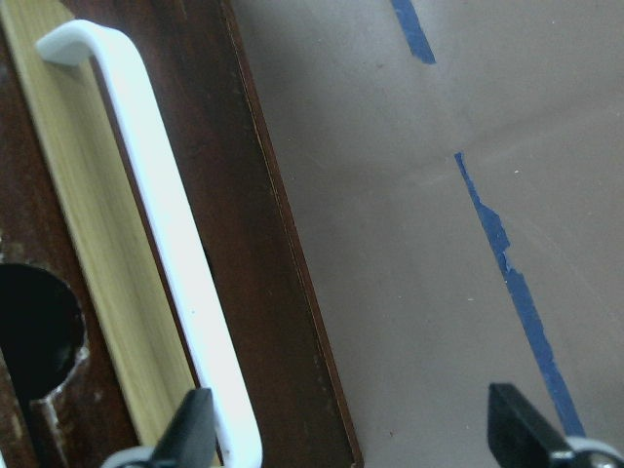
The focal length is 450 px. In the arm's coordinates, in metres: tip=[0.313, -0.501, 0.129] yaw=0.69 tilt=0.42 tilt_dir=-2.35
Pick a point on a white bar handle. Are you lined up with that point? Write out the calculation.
White bar handle: pixel (76, 39)
Where the gripper would land: (419, 301)
Error right in the image ~ -0.078 m
Error up in the image ~ 0.124 m
Image right, in the arm's axes = (cos(yaw), sin(yaw)) = (cos(0.69), sin(0.69)) = (0.771, 0.637)
Image up, in the arm's axes = (-sin(yaw), cos(yaw)) = (-0.637, 0.771)
Move = error right * image right + error up * image up = -0.078 * (0.771, 0.637) + 0.124 * (-0.637, 0.771) = (-0.139, 0.046) m
Target = tip + move = (0.313, -0.501) + (-0.139, 0.046) = (0.174, -0.455) m
Length of the move = sqrt((-0.139)**2 + 0.046**2) = 0.146 m
Lined up (within 0.02 m)? 0.146 >= 0.02, so no
